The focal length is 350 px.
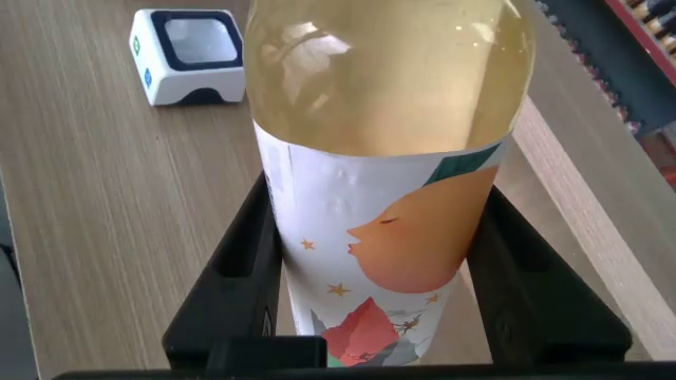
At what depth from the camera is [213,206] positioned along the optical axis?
0.380 m

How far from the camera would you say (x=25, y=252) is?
27.9cm

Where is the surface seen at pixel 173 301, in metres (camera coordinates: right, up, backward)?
(-0.152, -0.105, -0.320)

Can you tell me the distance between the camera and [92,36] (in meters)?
0.390

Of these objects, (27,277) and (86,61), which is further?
(86,61)

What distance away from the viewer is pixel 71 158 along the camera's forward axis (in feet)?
1.062

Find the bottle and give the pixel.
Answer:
(392,211)

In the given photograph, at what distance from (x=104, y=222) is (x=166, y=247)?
0.192ft

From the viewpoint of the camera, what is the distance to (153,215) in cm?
34.2

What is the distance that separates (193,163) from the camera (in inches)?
15.30

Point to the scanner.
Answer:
(189, 53)

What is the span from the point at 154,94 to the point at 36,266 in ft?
0.656

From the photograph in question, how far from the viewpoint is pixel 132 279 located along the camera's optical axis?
31.0 cm

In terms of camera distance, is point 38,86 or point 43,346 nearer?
point 43,346

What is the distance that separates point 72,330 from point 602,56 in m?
2.157

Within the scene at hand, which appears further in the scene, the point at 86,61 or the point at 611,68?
the point at 611,68

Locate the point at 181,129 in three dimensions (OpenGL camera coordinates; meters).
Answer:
(-0.179, 0.069, -0.397)

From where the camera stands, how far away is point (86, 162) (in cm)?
32.9

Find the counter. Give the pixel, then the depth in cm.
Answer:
(107,211), 32.1 cm

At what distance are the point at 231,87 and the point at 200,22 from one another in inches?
3.12
